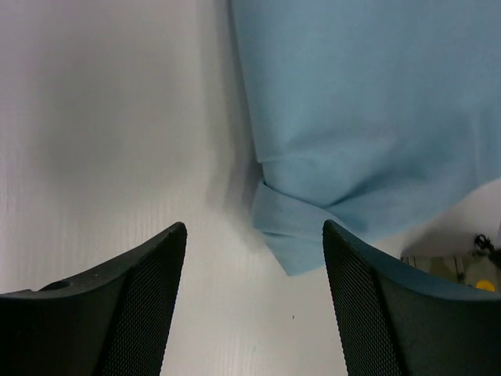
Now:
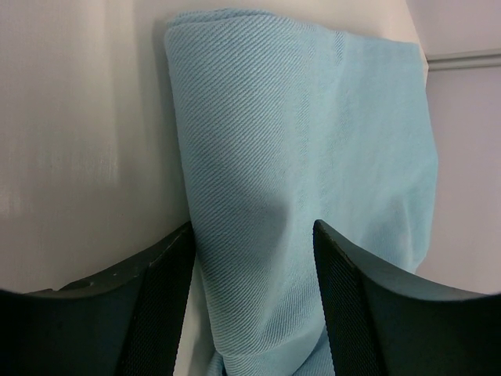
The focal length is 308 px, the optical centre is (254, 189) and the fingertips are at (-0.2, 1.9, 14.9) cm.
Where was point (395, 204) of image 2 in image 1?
[462, 120]
